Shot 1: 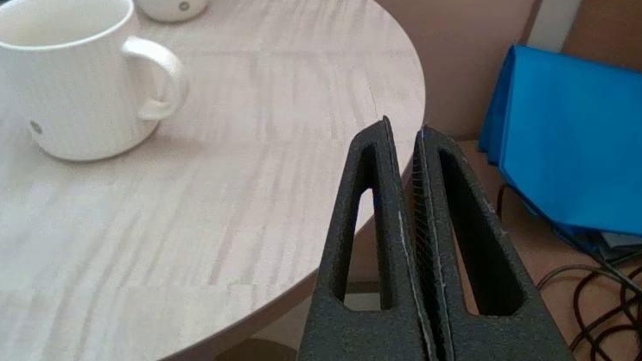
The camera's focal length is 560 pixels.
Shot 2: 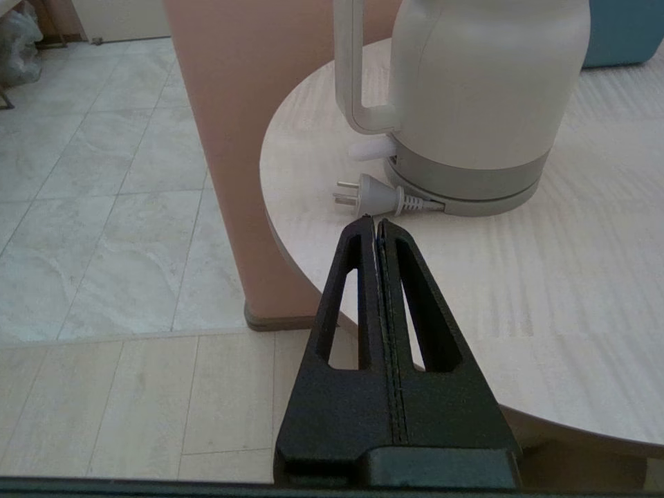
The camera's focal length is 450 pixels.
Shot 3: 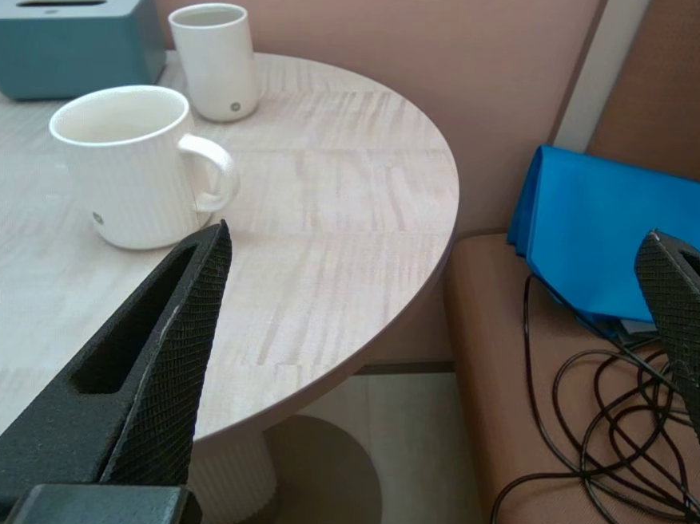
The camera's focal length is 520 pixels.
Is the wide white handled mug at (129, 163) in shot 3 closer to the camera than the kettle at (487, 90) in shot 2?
nope

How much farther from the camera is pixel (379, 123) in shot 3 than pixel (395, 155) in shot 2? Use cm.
16.4 centimeters

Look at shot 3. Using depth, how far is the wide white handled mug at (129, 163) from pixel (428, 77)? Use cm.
51.8 centimeters

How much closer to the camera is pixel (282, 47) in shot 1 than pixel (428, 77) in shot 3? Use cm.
23.8 centimeters

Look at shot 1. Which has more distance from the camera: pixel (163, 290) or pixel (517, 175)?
pixel (517, 175)

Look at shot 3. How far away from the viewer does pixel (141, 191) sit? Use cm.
37.8 centimeters

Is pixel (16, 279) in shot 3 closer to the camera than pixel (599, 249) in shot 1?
yep

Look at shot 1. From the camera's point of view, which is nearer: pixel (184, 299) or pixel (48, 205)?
pixel (184, 299)

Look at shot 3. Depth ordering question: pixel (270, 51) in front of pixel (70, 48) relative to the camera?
nope

